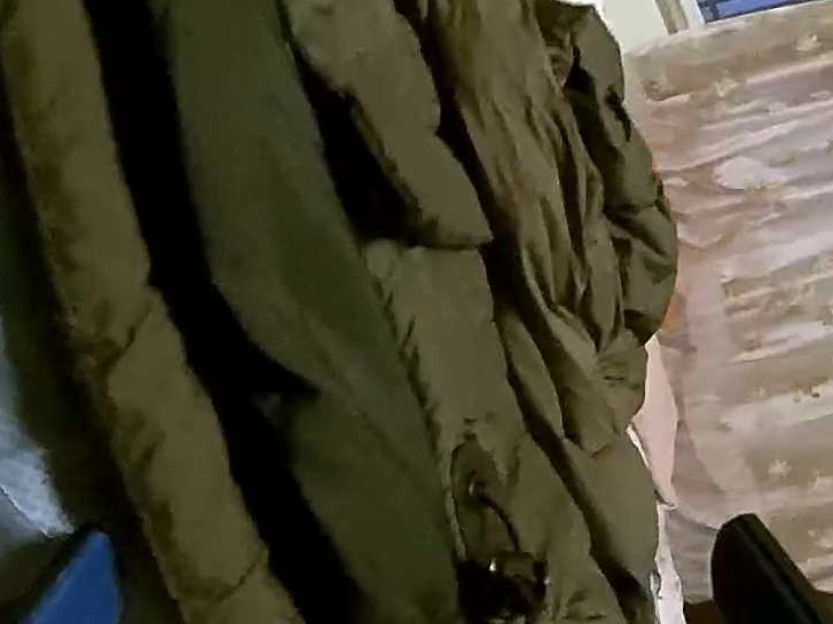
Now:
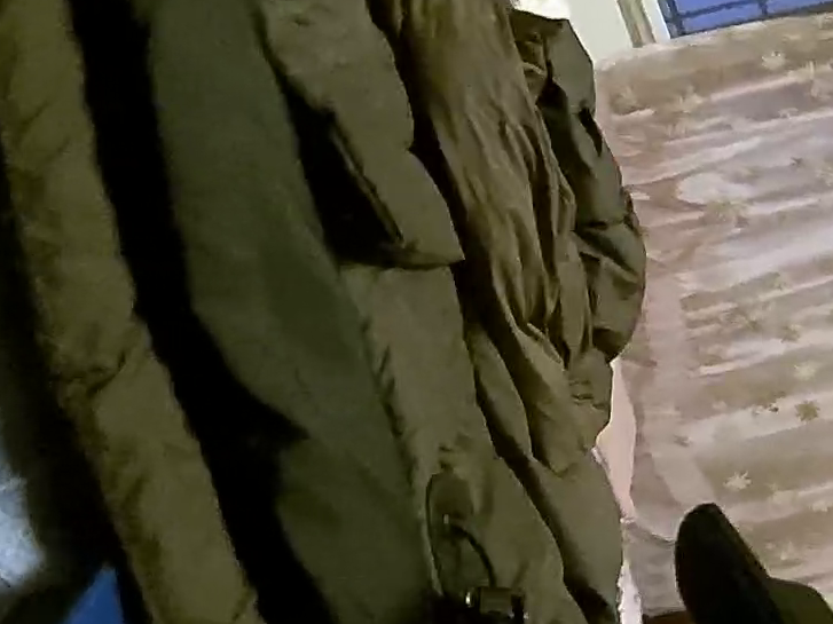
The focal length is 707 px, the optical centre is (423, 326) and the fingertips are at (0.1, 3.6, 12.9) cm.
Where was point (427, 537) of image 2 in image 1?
[451, 504]
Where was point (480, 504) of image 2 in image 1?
[506, 475]
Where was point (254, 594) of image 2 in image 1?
[266, 553]
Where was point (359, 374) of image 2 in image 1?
[381, 345]
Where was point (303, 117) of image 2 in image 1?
[323, 102]
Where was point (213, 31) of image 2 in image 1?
[230, 23]
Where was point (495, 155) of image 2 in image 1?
[522, 140]
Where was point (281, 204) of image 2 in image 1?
[300, 183]
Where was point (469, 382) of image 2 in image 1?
[499, 362]
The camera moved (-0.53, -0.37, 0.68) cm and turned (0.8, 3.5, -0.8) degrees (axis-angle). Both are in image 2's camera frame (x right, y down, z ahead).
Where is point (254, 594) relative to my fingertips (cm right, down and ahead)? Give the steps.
Same point in image 1: (266, 553)
Lens distortion: too large to triangulate
Depth by eye ≈ 11.1 cm
Right of the camera ≈ -2.9 cm
Down from the camera ≈ 4.5 cm
Offset = (right, down, depth) - fingertips = (-2.9, 4.5, 11.1) - (0.1, 3.6, 12.9) = (-3.0, 0.9, -1.8) cm
Would the fingertips close on that exact spot? maybe
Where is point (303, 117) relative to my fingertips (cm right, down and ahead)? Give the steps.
Same point in image 1: (323, 102)
Lens distortion: small
With the camera's turn undone = (323, 102) rotated by (-0.8, -3.5, 0.8) degrees = (282, 109)
Shift in x = 282 - 303 = -21 px
Pixels from centre = 282 - 423 = -141 px
Depth = (focal length · move right - pixels from centre · move ahead) / shift = (707 · (-0.53) - (-141) · 0.68) / (-21) = (-374.71 - (-95.88)) / (-21) = -278.83 / (-21) = 13.3 cm
Right of the camera ≈ -2.4 cm
Down from the camera ≈ -4.1 cm
Offset = (right, down, depth) - fingertips = (-2.4, -4.1, 13.3) - (0.1, 3.6, 12.9) = (-2.5, -7.7, 0.4) cm
Would the fingertips close on that exact spot? no
